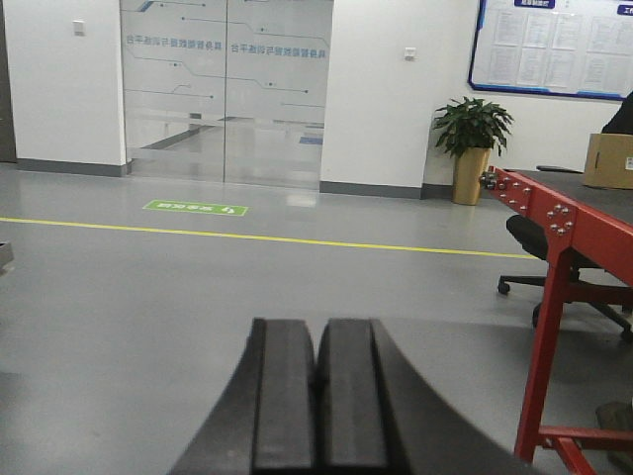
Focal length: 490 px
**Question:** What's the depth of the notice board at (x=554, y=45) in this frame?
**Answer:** 4.47 meters

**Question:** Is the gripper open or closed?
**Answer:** Closed

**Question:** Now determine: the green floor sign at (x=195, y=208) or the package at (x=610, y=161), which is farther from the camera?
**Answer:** the green floor sign

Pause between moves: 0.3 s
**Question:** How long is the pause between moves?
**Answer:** 0.3 s

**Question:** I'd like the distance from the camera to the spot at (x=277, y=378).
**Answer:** 0.09 meters

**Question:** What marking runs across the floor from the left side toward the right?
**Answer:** A yellow line

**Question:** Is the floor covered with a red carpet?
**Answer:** No, it's a smooth grey floor.

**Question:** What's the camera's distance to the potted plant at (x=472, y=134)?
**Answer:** 4.35 meters

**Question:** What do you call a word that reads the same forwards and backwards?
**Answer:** A palindrome

